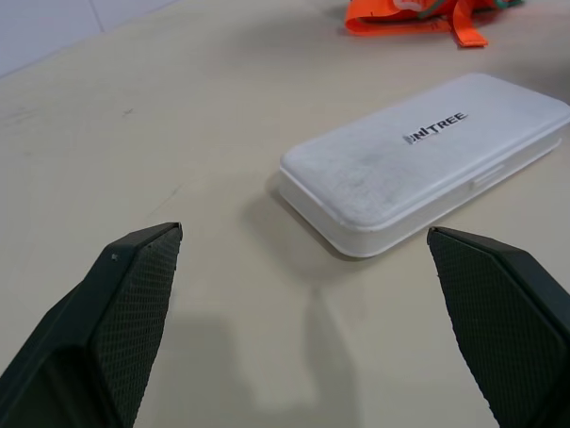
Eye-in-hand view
Operator: Quick one: depth of point (520, 100) in m? Round it.
Robot: Around 0.23 meters.
Operator: depth of point (506, 403)
Answer in m. Round it.
Robot: Around 0.07 meters.
Operator: Depth reading at point (350, 196) in m? Round it.
Robot: Around 0.18 meters.
Operator: Of point (294, 344) and point (228, 212), which has the smaller depth?
Robot: Point (294, 344).
Operator: In this picture, how far from the camera is point (507, 187) in m? Round it.
Robot: Around 0.22 meters.
Operator: How far is point (424, 212) from me, looking through this camera in m? Round it.
Robot: Around 0.18 meters.
Operator: Find the real distance, not the image one, between point (506, 403) and point (520, 100). Answer in m. Round it.
Robot: Around 0.22 meters.
